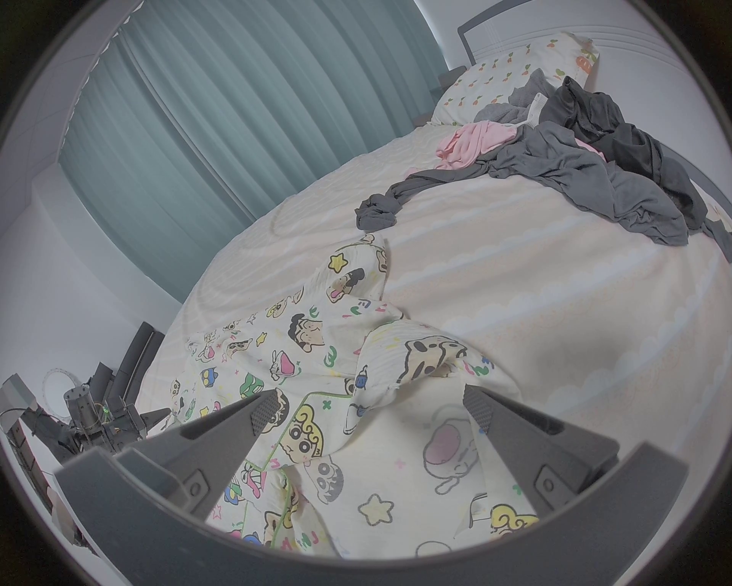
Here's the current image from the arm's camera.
point (212, 286) distance from lens	68 cm
depth reading for point (262, 278)	42 cm
farther object (point (325, 449) | point (489, 128))	point (489, 128)
lens-to-point (464, 229) distance	22 cm
depth reading for point (523, 317)	13 cm
